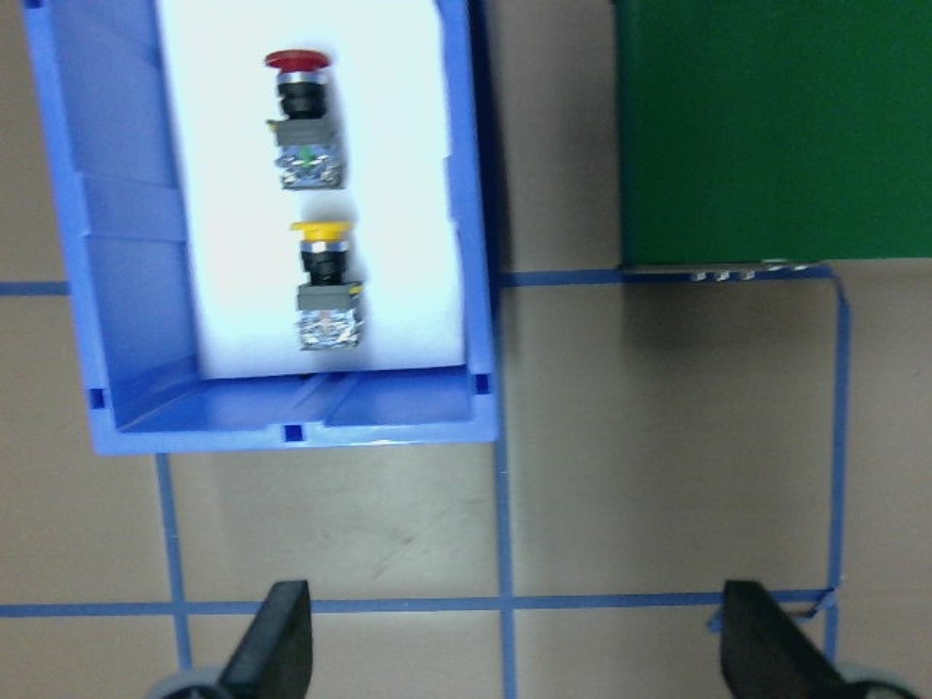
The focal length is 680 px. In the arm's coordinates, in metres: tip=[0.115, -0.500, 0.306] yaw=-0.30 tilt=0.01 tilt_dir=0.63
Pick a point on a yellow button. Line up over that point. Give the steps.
Yellow button: pixel (324, 277)
Spot straight below the gripper: (495, 431)
Error right in the image ≈ -0.099 m
Error up in the image ≈ 0.078 m
Image right, in the arm's axes = (cos(yaw), sin(yaw)) = (cos(-0.30), sin(-0.30)) = (0.955, -0.296)
Image up, in the arm's axes = (-sin(yaw), cos(yaw)) = (0.296, 0.955)
Move = error right * image right + error up * image up = -0.099 * (0.955, -0.296) + 0.078 * (0.296, 0.955) = (-0.071, 0.104) m
New position = tip + move = (0.115, -0.500) + (-0.071, 0.104) = (0.044, -0.396) m
Length of the move = sqrt((-0.071)^2 + 0.104^2) = 0.126 m
Lined up before the move (within 0.02 m)? 0.126 >= 0.02, so no
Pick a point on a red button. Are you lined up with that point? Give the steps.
Red button: pixel (303, 124)
Spot straight below the gripper: (495, 431)
Error right in the image ≈ -0.105 m
Error up in the image ≈ 0.165 m
Image right, in the arm's axes = (cos(yaw), sin(yaw)) = (cos(-0.30), sin(-0.30)) = (0.955, -0.296)
Image up, in the arm's axes = (-sin(yaw), cos(yaw)) = (0.296, 0.955)
Move = error right * image right + error up * image up = -0.105 * (0.955, -0.296) + 0.165 * (0.296, 0.955) = (-0.051, 0.189) m
New position = tip + move = (0.115, -0.500) + (-0.051, 0.189) = (0.064, -0.311) m
Length of the move = sqrt((-0.051)^2 + 0.189^2) = 0.196 m
Lined up (within 0.02 m)? 0.196 >= 0.02, so no
